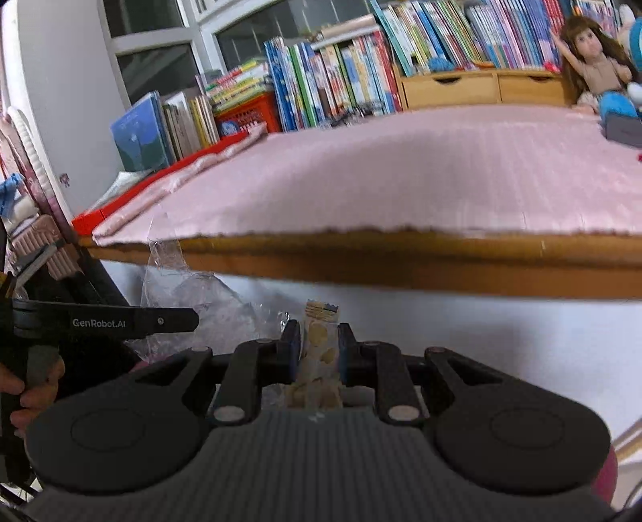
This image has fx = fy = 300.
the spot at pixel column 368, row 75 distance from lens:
689 mm
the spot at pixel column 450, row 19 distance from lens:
523 mm
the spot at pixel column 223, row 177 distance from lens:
494 mm
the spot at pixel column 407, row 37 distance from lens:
597 mm
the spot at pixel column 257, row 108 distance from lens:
801 mm
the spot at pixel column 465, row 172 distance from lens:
239 mm
